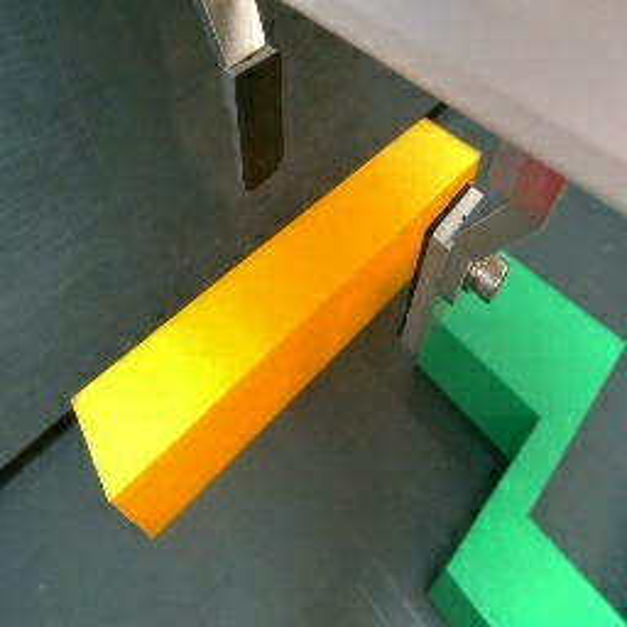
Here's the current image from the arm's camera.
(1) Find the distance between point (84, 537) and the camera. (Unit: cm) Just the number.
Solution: 15.1
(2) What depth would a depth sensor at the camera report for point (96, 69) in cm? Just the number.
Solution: 17.0
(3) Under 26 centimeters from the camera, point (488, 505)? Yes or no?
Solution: yes
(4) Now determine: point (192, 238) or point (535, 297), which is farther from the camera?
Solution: point (192, 238)
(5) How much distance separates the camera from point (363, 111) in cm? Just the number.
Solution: 24.0
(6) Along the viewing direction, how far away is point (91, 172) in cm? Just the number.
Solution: 17.1
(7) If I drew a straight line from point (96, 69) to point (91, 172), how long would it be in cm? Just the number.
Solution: 3.5
